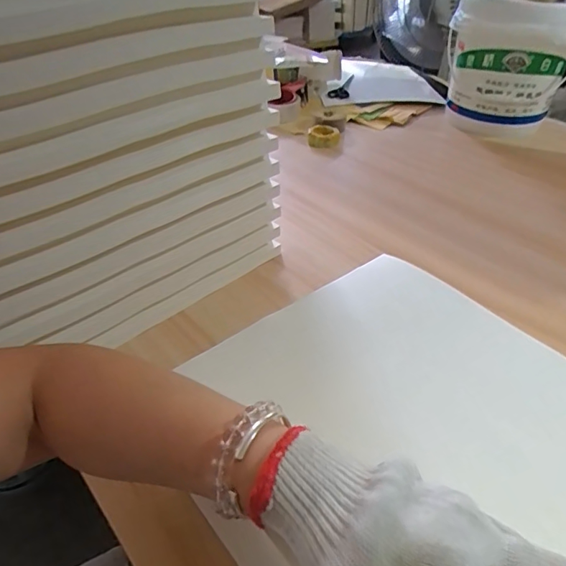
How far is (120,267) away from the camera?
506mm

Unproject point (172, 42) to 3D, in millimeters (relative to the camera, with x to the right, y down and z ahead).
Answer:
(-105, -229, 445)

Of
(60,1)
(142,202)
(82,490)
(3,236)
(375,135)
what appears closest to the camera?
(60,1)

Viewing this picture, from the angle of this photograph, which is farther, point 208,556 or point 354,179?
point 354,179

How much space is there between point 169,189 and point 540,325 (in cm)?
48.0

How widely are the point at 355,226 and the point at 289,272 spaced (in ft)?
0.577

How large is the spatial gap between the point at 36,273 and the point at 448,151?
827mm

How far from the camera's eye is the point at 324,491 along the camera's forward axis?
0.732 feet

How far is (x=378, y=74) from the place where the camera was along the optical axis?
4.364 feet

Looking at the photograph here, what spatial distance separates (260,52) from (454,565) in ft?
1.627

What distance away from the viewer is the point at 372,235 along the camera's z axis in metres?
0.740

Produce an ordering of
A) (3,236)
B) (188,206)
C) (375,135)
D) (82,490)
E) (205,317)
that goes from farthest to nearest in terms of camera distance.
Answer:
(82,490), (375,135), (205,317), (188,206), (3,236)

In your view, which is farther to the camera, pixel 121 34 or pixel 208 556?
pixel 121 34

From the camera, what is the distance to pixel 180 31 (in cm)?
44.7

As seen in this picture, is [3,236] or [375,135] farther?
[375,135]

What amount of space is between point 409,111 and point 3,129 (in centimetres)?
92.8

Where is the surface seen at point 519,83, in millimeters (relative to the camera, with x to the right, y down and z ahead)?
(467, -393, 923)

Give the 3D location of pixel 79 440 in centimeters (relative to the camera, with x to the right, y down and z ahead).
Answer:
(-12.3, 9.5, 28.3)

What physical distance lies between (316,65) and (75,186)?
838 mm

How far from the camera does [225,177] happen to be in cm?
55.3

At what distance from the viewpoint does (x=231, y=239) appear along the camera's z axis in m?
0.607

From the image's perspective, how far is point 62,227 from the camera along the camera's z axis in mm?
435

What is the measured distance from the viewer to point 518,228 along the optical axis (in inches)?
30.41
